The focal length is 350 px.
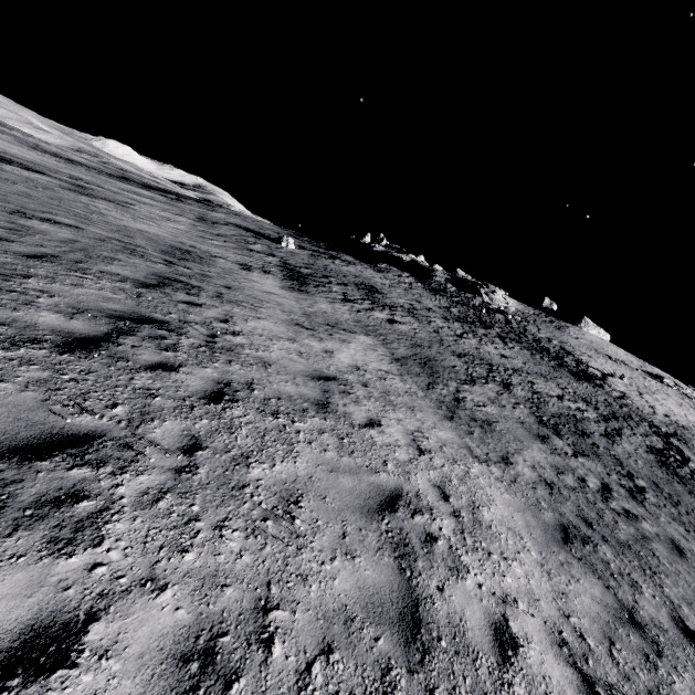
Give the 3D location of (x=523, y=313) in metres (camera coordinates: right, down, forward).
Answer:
(23.08, -4.50, 46.44)

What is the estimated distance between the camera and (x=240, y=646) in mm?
2664

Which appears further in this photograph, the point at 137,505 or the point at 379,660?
the point at 137,505

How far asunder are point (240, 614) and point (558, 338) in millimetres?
44040

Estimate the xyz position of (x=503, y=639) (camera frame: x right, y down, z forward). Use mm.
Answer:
(1665, 3113, 3770)

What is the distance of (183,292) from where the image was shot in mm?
10029

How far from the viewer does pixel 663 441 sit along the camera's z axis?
1760 centimetres

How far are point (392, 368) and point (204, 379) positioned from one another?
26.4ft

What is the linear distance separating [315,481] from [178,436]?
1.87 metres

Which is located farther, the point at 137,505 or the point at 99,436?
the point at 99,436

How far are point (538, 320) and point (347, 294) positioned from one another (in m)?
32.6

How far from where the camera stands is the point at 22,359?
4.48m

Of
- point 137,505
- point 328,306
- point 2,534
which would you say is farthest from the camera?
point 328,306

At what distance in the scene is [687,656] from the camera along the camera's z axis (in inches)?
194

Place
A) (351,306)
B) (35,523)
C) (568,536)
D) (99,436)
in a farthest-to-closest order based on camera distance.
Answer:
(351,306), (568,536), (99,436), (35,523)

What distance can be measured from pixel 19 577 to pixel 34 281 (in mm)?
6124

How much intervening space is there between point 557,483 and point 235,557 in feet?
29.1

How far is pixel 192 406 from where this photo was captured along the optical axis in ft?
16.9

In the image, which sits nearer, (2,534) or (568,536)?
(2,534)

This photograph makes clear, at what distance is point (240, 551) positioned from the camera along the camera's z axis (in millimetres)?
3379

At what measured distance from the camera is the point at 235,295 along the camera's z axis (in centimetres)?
1240

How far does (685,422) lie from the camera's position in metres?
24.5

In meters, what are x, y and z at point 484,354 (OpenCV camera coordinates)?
(8.12, 0.39, 20.93)
